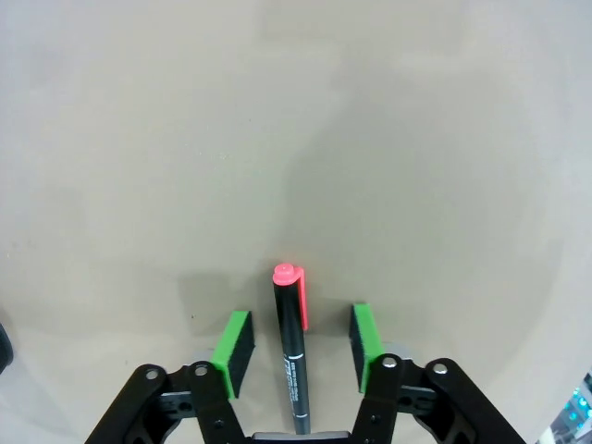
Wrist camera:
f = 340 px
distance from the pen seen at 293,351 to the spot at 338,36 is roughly 136 mm
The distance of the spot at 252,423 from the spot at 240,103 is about 189 mm.
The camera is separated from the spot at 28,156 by 117 mm.
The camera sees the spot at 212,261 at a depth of 142 mm.
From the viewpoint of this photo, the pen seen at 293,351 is 152 mm away.
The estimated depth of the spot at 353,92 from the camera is 116 mm.
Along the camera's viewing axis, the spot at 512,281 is 156 mm out.
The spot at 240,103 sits 116 mm from the camera.
